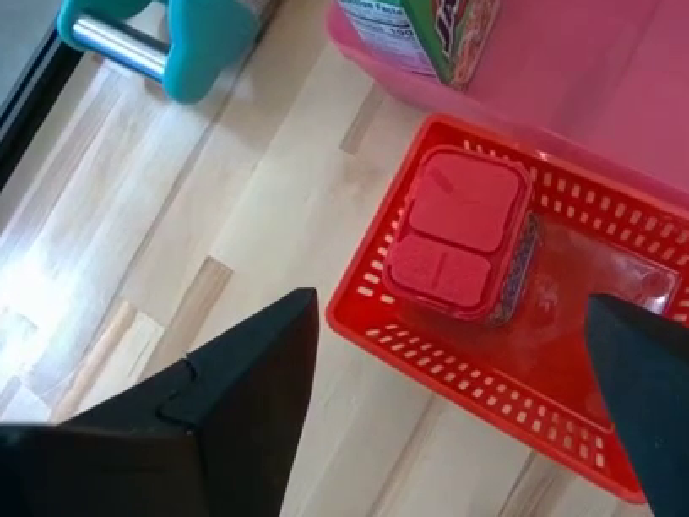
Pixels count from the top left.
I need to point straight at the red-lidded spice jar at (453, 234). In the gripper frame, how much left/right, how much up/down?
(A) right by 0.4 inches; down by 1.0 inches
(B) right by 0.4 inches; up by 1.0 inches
(A) right by 0.4 inches; down by 1.0 inches
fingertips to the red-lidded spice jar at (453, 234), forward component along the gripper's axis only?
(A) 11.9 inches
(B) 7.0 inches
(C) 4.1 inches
(C) 4.1 inches
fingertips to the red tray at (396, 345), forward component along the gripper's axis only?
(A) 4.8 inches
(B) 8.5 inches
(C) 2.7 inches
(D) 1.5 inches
(A) 4.8 inches
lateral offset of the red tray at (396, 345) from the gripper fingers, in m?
Left by 0.014 metres
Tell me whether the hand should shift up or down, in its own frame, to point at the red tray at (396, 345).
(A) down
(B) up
(A) down
